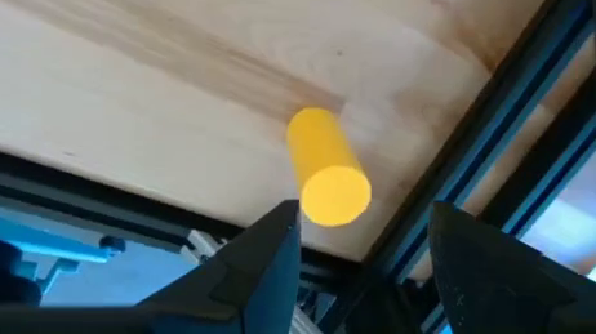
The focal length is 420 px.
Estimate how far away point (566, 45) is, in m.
0.209
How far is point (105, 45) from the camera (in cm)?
18.5
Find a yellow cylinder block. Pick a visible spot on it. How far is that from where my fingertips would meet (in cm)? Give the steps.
Where the fingertips would meet: pixel (369, 219), depth ≈ 10.9 cm
Yellow cylinder block: pixel (327, 167), depth ≈ 17.0 cm
Forward = object depth - fingertip depth = 17.0 - 10.9 = 6.1 cm
Right of the fingertips ≈ -1.1 cm
Down from the fingertips ≈ -1.1 cm
Straight-line distance = √(forward² + right² + down²) = √(6.1² + (-1.1)² + (-1.1)²) = 6.3 cm
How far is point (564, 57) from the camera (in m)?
0.210
